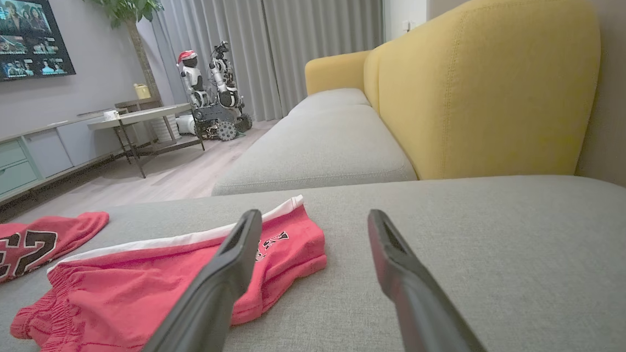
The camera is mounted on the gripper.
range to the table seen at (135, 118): 2.03m
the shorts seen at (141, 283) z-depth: 0.26m
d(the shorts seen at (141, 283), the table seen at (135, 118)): 2.17m
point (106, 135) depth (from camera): 2.38m
